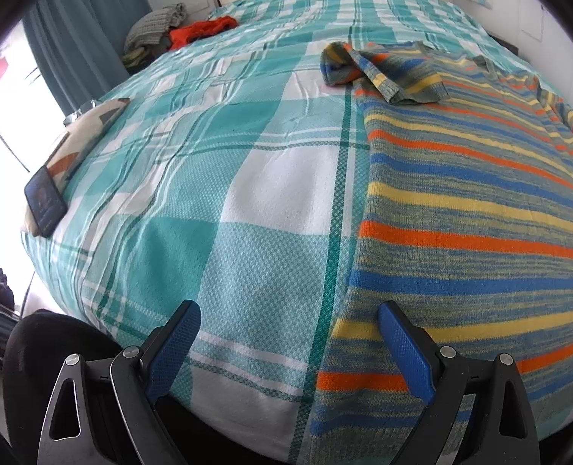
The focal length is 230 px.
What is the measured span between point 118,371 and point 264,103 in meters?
0.26

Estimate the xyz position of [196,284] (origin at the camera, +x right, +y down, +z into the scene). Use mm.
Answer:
(-55, 32, 134)

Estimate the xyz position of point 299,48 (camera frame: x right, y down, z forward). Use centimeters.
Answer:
(2.2, -32.3, 31.7)

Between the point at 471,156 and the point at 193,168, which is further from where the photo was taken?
the point at 193,168

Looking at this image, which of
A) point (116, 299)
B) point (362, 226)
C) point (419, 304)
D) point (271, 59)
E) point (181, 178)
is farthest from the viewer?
point (271, 59)

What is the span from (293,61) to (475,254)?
0.34 meters

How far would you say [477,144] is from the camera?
0.458ft

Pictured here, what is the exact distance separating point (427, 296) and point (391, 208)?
0.05 meters

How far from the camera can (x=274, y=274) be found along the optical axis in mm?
126

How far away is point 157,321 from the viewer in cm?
12.9

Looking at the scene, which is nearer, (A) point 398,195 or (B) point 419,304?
(B) point 419,304

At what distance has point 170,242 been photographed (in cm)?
15.2

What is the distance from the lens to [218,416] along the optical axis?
0.370 ft

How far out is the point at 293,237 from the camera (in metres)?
0.13

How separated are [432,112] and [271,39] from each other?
43.5cm

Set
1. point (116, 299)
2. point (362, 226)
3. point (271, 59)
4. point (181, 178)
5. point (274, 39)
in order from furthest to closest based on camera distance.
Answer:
point (274, 39) > point (271, 59) > point (181, 178) > point (116, 299) > point (362, 226)

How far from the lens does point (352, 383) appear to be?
0.290ft

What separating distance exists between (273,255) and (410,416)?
11.6 cm

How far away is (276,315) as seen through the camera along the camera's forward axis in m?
0.12

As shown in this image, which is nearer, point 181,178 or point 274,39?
point 181,178

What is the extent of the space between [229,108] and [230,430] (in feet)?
1.01

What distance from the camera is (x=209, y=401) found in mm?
113

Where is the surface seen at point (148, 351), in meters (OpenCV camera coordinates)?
(-0.051, 0.043, 0.066)
